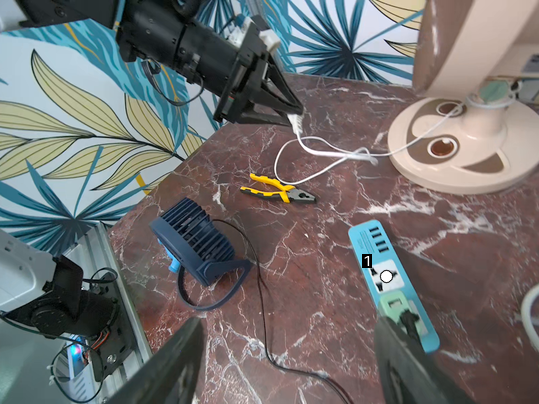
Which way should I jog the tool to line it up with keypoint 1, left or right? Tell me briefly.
Right, no doubt.

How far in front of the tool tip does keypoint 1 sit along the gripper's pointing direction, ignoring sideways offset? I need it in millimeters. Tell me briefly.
Approx. 157 mm.

